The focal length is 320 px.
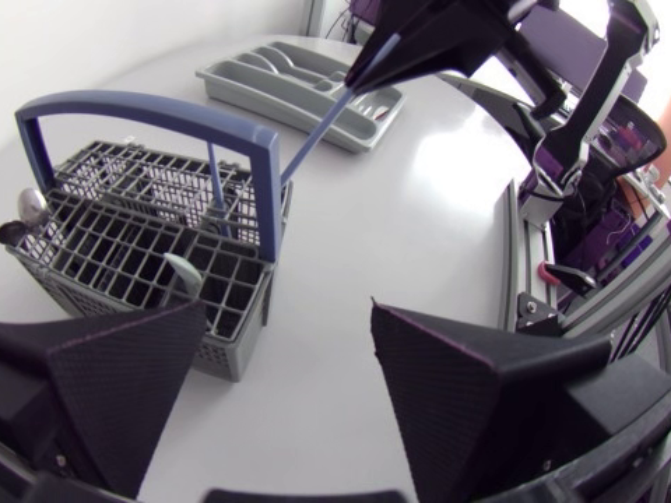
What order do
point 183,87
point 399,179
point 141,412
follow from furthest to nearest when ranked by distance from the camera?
point 183,87 → point 399,179 → point 141,412

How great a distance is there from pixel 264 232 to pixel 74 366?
0.151m

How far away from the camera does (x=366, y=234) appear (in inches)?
15.89

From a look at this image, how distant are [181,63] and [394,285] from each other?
71.3 cm

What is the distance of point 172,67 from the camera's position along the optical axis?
593mm

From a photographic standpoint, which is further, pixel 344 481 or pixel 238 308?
pixel 344 481

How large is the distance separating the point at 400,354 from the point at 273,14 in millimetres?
1356

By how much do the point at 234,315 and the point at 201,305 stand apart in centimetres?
8.3

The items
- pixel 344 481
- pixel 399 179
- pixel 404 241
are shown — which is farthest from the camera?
pixel 399 179

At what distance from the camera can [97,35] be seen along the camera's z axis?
422 millimetres

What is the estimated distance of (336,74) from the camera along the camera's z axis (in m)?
0.595

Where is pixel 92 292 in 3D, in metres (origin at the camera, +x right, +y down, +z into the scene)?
(-0.155, 0.030, 0.160)

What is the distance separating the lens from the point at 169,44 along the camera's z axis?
64.5 centimetres

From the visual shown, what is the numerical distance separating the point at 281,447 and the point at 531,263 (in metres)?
0.389

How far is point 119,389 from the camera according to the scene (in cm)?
5.2

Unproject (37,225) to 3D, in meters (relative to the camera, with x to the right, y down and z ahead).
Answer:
(-0.231, -0.015, 0.164)

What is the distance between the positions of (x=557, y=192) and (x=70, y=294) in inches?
24.08

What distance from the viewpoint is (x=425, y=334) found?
0.070 metres

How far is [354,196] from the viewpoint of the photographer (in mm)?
440

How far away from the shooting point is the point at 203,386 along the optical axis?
0.251 metres

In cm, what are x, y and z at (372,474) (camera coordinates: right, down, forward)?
(3.9, 20.4, 23.7)

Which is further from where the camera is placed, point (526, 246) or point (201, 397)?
point (526, 246)

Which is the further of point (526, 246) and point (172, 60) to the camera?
point (172, 60)
